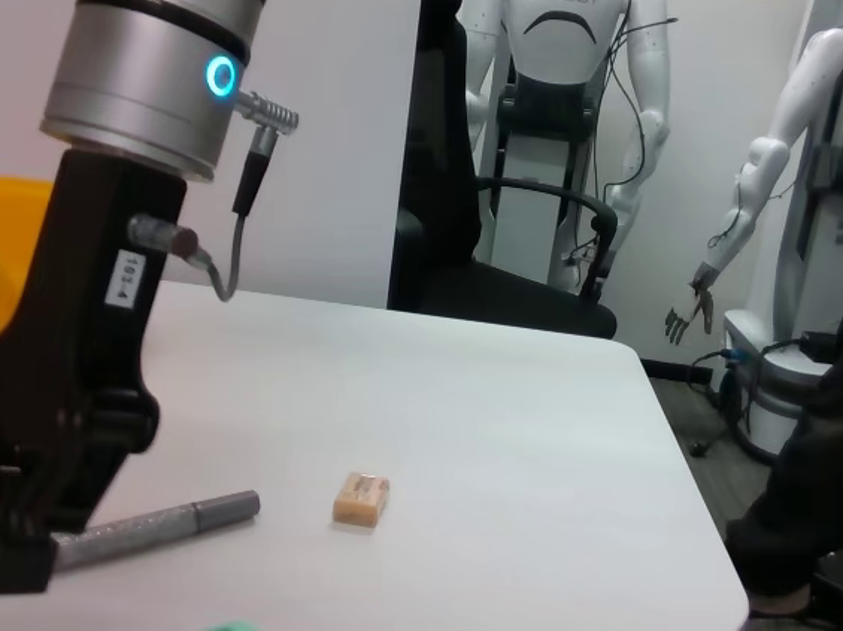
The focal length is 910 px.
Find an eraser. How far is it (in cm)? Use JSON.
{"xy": [363, 497], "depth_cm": 46.0}
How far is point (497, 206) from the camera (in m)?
2.59
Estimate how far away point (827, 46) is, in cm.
232.1
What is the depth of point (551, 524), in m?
0.48
